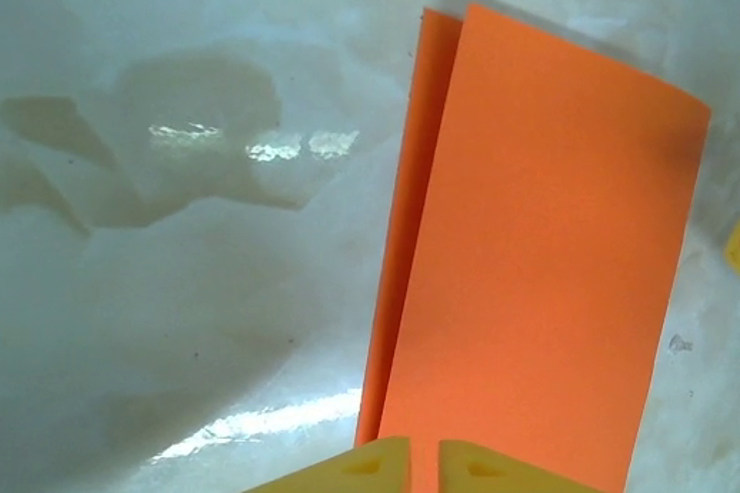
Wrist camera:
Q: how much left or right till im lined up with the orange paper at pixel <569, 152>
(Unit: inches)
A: Best guess: 1.3 in right.
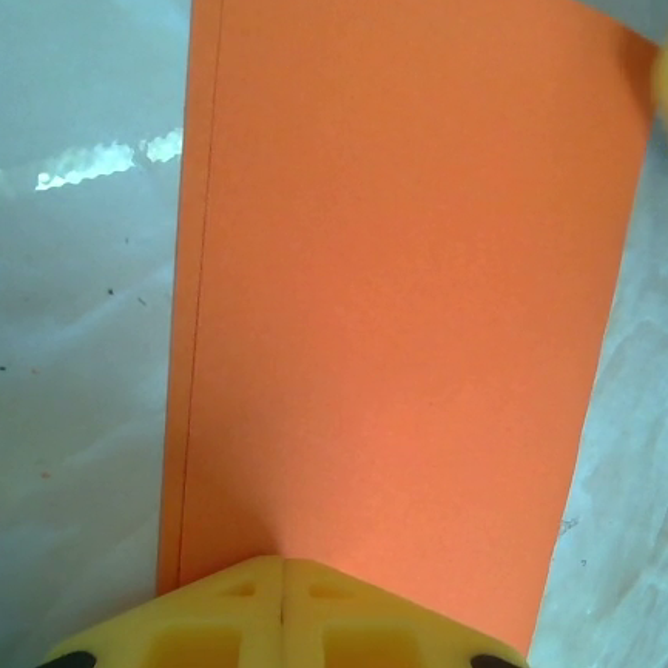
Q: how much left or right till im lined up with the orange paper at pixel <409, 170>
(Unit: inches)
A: Best guess: 0.7 in right.
